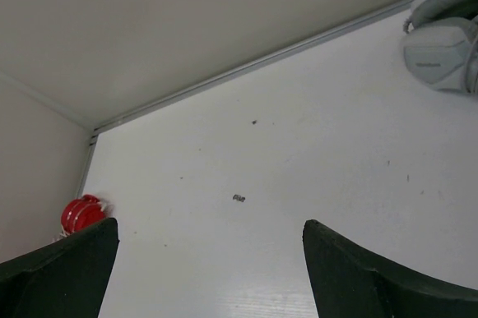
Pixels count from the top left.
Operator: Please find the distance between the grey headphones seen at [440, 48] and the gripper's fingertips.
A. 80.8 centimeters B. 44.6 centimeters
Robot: B
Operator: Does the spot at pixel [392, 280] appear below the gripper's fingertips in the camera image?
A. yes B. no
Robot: A
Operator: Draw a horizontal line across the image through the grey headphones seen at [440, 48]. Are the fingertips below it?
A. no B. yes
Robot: B
